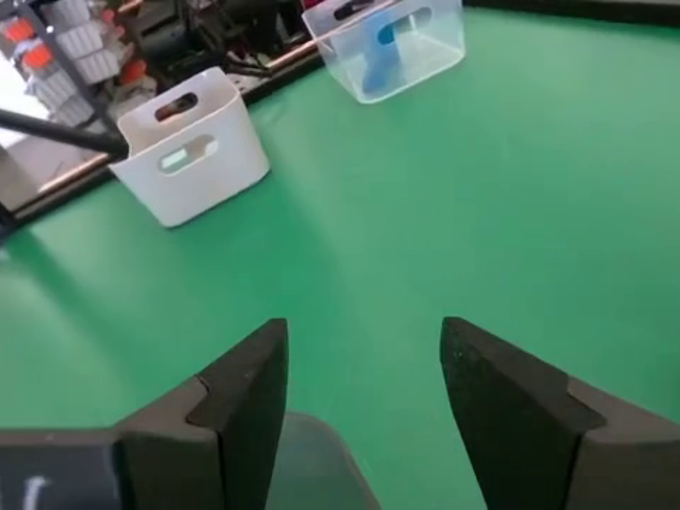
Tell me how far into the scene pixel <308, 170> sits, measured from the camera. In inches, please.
About 16.9 in.
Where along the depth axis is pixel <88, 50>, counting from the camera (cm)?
About 222.0 cm.
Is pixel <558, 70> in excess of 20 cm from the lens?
Yes.
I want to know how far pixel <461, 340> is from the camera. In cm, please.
About 9.3 cm.
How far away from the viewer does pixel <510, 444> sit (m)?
About 0.075 m.
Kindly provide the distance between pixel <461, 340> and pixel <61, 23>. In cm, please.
About 272.1 cm.
